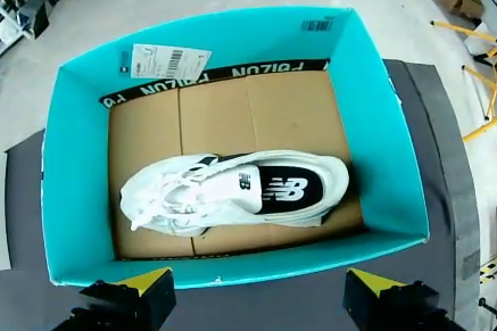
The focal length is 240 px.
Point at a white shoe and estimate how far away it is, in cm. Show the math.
Pixel: (225, 192)
Edge pixels: (232, 156), (236, 224)
Apparent span = √((236 - 232)² + (224 - 156)²) = 68 px
Actual span ≈ 7.3 cm
Depth = focal length · actual span / apparent span = 240 · 7.3 / 68 = 25.8 cm
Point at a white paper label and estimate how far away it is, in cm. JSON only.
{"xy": [164, 60], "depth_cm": 28.0}
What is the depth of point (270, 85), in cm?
36.5
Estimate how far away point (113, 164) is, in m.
0.344
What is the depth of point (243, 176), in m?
0.252
